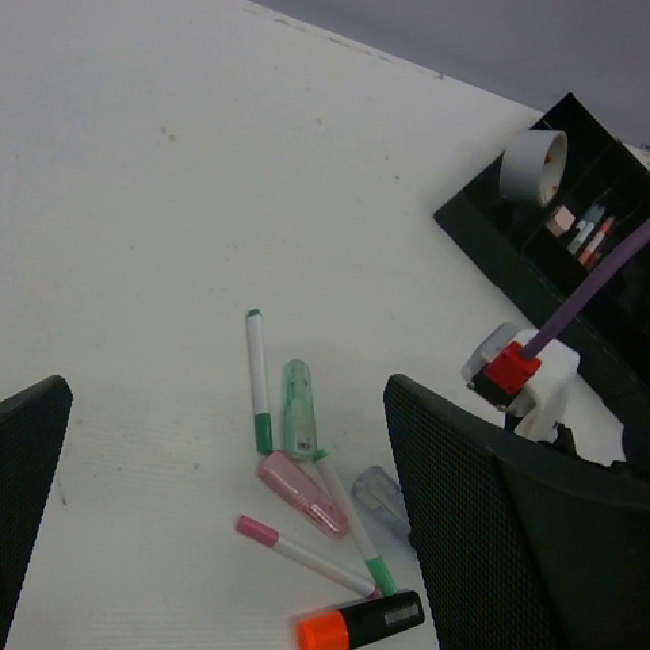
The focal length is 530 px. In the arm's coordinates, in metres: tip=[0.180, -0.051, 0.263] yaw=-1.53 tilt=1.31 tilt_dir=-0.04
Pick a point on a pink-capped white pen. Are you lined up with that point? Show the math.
Pink-capped white pen: at (248, 527)
Going straight down, the gripper lands at: (117, 516)
Error right in the picture ≈ 0.095 m
Error up in the picture ≈ -0.004 m
Picture right, in the arm's axes = (cos(yaw), sin(yaw)) = (cos(-1.53), sin(-1.53)) = (0.041, -0.999)
Picture up, in the arm's axes = (-sin(yaw), cos(yaw)) = (0.999, 0.041)
Move = error right × picture right + error up × picture up = 0.095 × (0.041, -0.999) + (-0.004) × (0.999, 0.041) = (0.000, -0.095) m
Goal = tip + move = (0.180, -0.051) + (0.000, -0.095) = (0.180, -0.146) m
Distance to move = √(0.000² + (-0.095)²) = 0.095 m
Lined up (within 0.02 m)? 0.095 ≥ 0.02, so no
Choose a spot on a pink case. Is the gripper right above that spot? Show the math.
Pink case: at (278, 473)
Going straight down, the gripper lands at: (117, 516)
Error right in the picture ≈ 0.118 m
Error up in the picture ≈ 0.036 m
Picture right, in the arm's axes = (cos(yaw), sin(yaw)) = (cos(-1.53), sin(-1.53)) = (0.041, -0.999)
Picture up, in the arm's axes = (-sin(yaw), cos(yaw)) = (0.999, 0.041)
Move = error right × picture right + error up × picture up = 0.118 × (0.041, -0.999) + 0.036 × (0.999, 0.041) = (0.041, -0.116) m
Goal = tip + move = (0.180, -0.051) + (0.041, -0.116) = (0.221, -0.167) m
Distance to move = √(0.041² + (-0.116)²) = 0.123 m
Lined up (within 0.02 m)? 0.123 ≥ 0.02, so no
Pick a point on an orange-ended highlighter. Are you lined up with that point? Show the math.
Orange-ended highlighter: at (347, 629)
Going straight down, the gripper lands at: (117, 516)
Error right in the picture ≈ 0.167 m
Error up in the picture ≈ -0.071 m
Picture right, in the arm's axes = (cos(yaw), sin(yaw)) = (cos(-1.53), sin(-1.53)) = (0.041, -0.999)
Picture up, in the arm's axes = (-sin(yaw), cos(yaw)) = (0.999, 0.041)
Move = error right × picture right + error up × picture up = 0.167 × (0.041, -0.999) + (-0.071) × (0.999, 0.041) = (-0.064, -0.170) m
Goal = tip + move = (0.180, -0.051) + (-0.064, -0.170) = (0.116, -0.221) m
Distance to move = √((-0.064)² + (-0.170)²) = 0.182 m
Lined up (within 0.02 m)? 0.182 ≥ 0.02, so no
